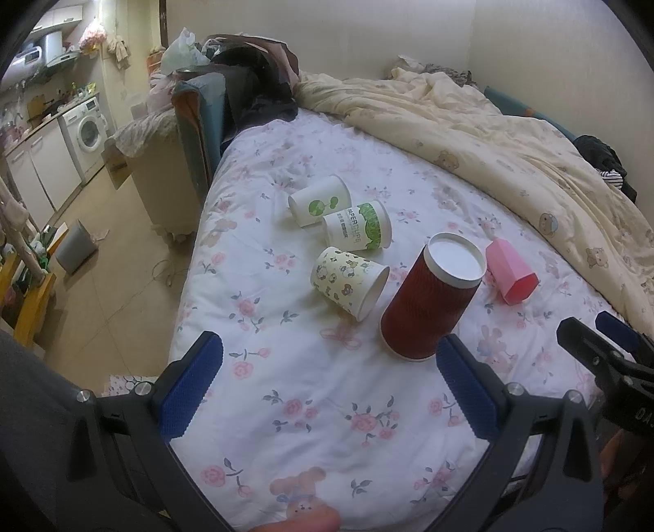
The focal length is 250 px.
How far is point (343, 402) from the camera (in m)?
0.219
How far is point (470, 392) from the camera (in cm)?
7.2
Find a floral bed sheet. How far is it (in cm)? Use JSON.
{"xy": [327, 409], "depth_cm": 21.4}
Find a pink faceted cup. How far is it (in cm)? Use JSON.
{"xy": [511, 272], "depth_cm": 29.2}
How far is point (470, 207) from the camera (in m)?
0.457
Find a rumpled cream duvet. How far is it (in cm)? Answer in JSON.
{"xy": [491, 135], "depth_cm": 69.5}
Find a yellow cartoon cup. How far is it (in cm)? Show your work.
Location: (350, 282)
Edge pixels: (336, 304), (358, 256)
Size in the image = √((358 - 336)² + (304 - 256)²) = 53 px
Real size ≈ 5.7 cm
Depth = focal length · real size / size in the image = 250 · 5.7 / 53 = 26.9 cm
